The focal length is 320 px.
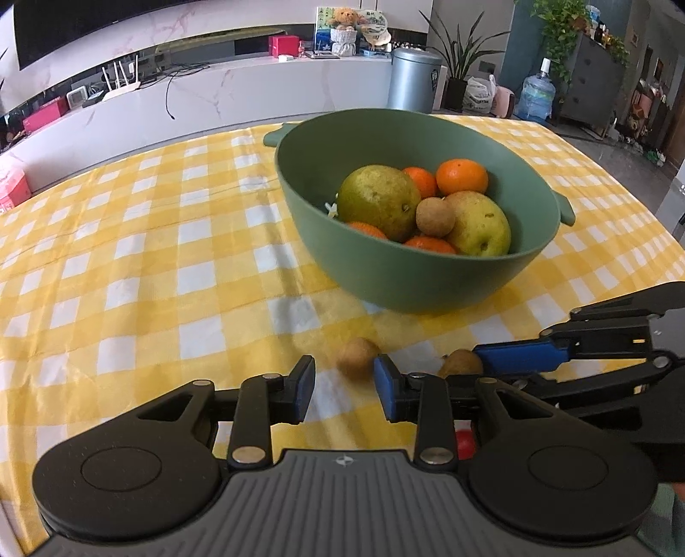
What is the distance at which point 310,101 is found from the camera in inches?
57.21

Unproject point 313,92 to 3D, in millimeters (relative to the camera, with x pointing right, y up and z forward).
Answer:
(-157, 994, 1420)

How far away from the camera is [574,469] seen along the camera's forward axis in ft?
0.15

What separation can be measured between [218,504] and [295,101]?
170.7 cm

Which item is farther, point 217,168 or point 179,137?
point 179,137

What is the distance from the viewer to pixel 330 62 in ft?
4.34

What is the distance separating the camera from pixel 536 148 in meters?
0.47

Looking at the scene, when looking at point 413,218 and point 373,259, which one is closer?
point 373,259

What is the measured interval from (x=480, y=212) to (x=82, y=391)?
29.6 centimetres

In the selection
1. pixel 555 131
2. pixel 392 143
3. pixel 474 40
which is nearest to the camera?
pixel 392 143

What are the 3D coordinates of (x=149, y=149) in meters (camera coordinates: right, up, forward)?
(-0.939, 0.661, 1.231)

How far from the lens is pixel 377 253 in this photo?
0.14 m

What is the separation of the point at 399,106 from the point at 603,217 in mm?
1402

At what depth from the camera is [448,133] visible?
0.855 ft

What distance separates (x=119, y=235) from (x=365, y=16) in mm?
1860

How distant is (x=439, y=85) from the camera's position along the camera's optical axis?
5.201 feet

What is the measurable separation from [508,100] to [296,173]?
226.8 cm

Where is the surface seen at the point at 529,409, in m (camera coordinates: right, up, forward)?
(0.052, -0.035, 0.075)

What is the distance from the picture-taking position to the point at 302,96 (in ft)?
4.63

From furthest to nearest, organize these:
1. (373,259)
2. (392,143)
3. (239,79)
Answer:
(239,79) → (392,143) → (373,259)

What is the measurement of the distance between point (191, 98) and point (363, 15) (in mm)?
1057

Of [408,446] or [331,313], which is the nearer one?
[408,446]

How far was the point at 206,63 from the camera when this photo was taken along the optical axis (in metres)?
1.27
